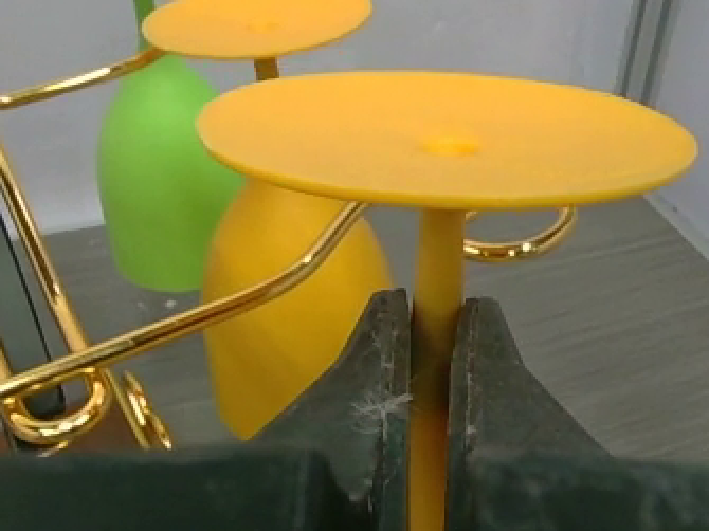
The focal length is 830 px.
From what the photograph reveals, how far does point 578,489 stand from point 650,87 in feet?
2.51

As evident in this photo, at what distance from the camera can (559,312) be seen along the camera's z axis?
1.866ft

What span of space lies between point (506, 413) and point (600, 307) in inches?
19.79

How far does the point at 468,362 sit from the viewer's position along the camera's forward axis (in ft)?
0.36

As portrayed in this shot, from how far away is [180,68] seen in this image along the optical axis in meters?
0.40

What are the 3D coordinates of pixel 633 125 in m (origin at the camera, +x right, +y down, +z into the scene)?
(0.044, -0.022, 0.127)

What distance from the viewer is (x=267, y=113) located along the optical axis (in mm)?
134

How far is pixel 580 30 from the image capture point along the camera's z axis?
704mm

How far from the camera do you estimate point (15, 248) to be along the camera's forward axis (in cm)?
19.1

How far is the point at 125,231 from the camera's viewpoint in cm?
41.5

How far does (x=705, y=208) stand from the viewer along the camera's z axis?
2.295 feet

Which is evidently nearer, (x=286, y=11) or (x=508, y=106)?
(x=508, y=106)

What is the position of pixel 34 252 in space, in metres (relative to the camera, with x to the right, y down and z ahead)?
(-0.068, -0.003, 0.186)

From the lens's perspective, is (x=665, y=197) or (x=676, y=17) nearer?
(x=676, y=17)

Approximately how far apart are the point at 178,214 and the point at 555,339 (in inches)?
10.64

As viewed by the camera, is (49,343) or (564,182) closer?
(564,182)

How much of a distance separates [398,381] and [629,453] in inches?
16.18
